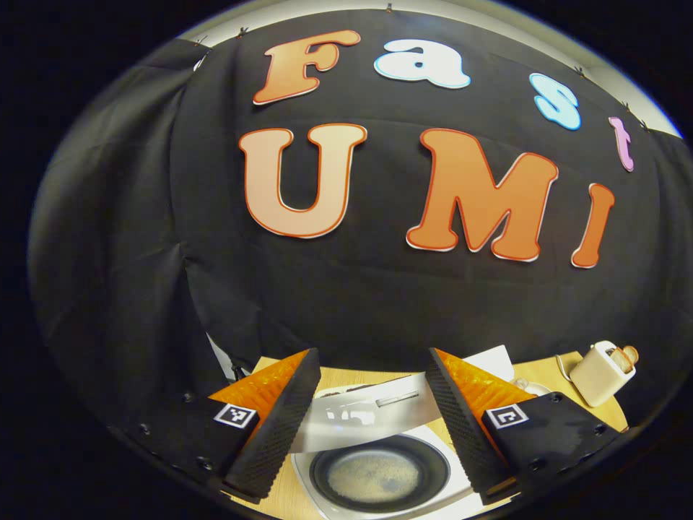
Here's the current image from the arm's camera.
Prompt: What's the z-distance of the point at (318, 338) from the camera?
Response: 67.3 centimetres

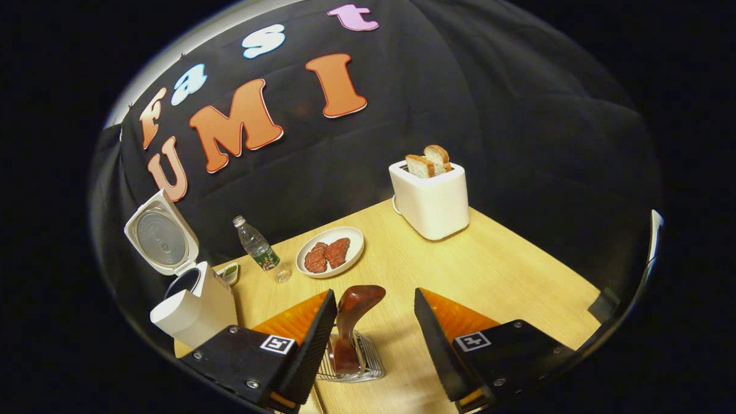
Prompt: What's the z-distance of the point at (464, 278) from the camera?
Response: 28.8 centimetres

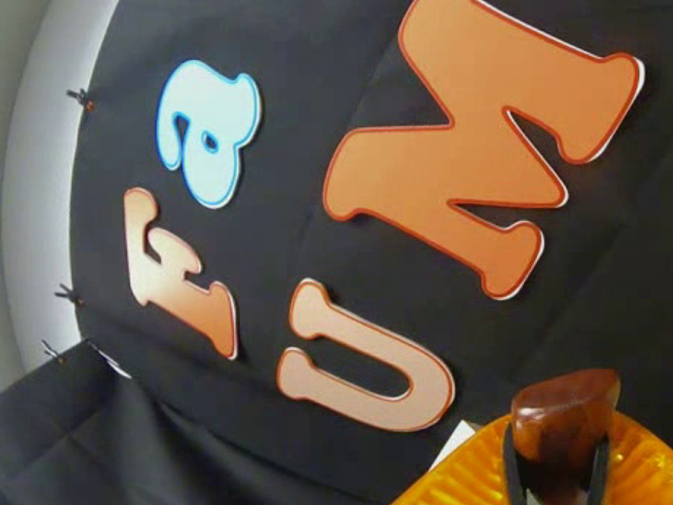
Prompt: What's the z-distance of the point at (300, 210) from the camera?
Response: 69.0 centimetres

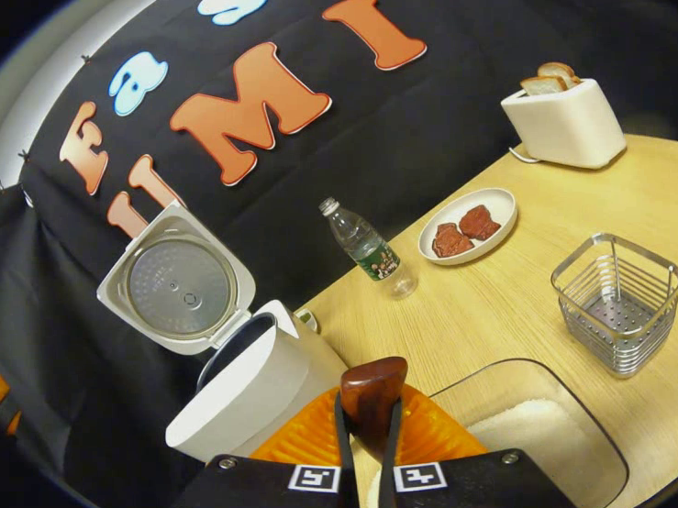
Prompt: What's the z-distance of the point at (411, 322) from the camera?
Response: 43.5 centimetres

